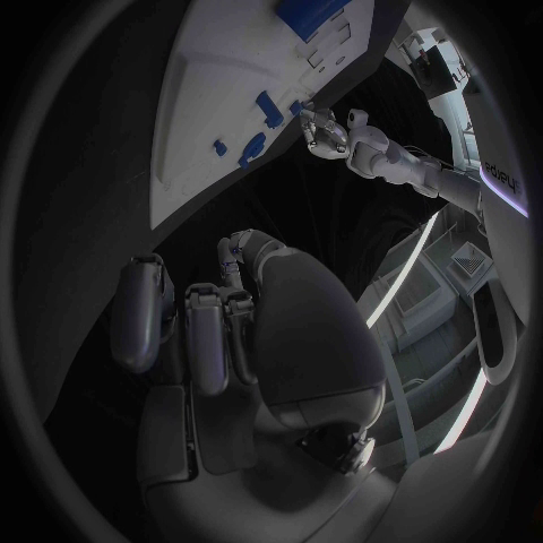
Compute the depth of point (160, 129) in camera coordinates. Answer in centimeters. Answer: 8.3 cm
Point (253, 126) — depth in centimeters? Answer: 20.5 cm
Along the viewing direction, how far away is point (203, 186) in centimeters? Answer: 26.2 cm
